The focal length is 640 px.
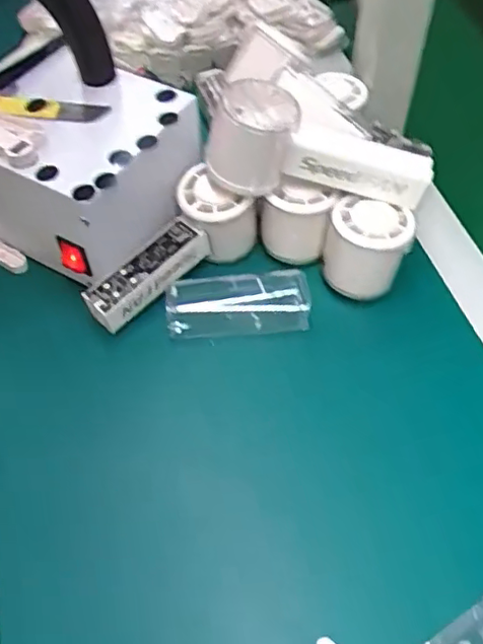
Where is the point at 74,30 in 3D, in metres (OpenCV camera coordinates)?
(-0.113, -0.196, 0.428)

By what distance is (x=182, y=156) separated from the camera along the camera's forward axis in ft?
1.520

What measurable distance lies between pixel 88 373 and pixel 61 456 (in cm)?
7.9

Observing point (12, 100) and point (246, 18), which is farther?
point (246, 18)

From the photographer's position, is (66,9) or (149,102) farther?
(149,102)

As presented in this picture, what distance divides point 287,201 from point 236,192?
37 millimetres

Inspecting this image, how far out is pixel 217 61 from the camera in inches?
24.92

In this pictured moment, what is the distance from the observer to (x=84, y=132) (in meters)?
0.454

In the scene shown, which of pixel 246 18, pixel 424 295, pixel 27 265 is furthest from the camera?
pixel 246 18

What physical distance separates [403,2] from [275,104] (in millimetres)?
135

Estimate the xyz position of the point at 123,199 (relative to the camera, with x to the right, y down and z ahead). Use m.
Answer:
(-0.082, -0.085, 0.438)

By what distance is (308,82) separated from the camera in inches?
20.21

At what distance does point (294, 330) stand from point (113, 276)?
0.138 m

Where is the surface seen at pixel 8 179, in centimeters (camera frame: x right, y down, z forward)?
(-16.4, -10.1, 44.4)

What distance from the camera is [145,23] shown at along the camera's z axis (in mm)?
642

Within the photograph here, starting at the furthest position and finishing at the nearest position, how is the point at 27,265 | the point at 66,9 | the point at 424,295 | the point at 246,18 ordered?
the point at 246,18 > the point at 27,265 > the point at 424,295 > the point at 66,9

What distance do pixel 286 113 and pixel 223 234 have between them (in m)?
0.098

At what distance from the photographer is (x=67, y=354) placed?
1.666ft

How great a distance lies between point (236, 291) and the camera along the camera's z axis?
1.592 feet

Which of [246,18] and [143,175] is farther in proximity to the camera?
[246,18]

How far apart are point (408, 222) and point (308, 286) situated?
0.086m

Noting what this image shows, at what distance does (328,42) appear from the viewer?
27.52 inches

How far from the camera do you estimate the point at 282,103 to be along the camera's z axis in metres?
0.442
